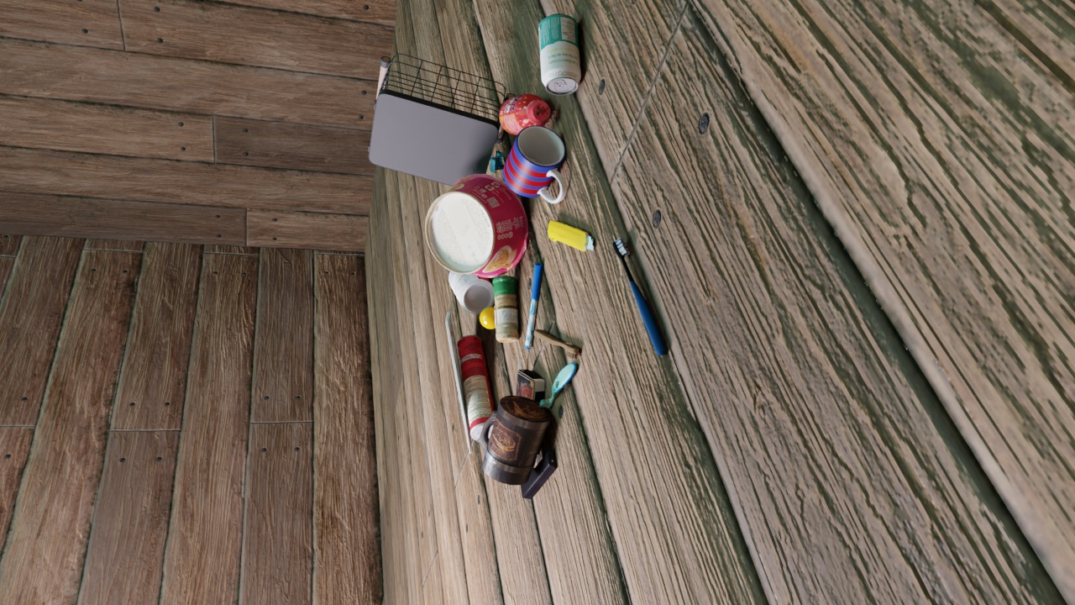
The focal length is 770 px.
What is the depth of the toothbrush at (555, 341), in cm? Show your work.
Opposite edges: (534, 332), (580, 355)
Physical span across the view ≈ 7.3 cm
Apparent span = √((580 − 534)² + (355 − 332)²) = 51 px
Depth = focal length × physical span ÷ apparent span = 770 × 7.3 ÷ 51 = 110.2 cm
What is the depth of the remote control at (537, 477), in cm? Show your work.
Opposite edges: (554, 450), (524, 498)
Physical span across the view ≈ 8.5 cm
Apparent span = √((554 − 524)² + (498 − 450)²) = 57 px
Depth = focal length × physical span ÷ apparent span = 770 × 8.5 ÷ 57 = 114.8 cm
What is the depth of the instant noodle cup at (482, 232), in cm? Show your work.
Opposite edges: (424, 226), (528, 226)
Physical span across the view ≈ 17.3 cm
Apparent span = 528 − 424 = 104 px
Depth = focal length × physical span ÷ apparent span = 770 × 17.3 ÷ 104 = 128.1 cm
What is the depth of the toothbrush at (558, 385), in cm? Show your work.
Opposite edges: (575, 362), (542, 407)
Physical span across the view ≈ 7.9 cm
Apparent span = √((575 − 542)² + (407 − 362)²) = 56 px
Depth = focal length × physical span ÷ apparent span = 770 × 7.9 ÷ 56 = 108.6 cm
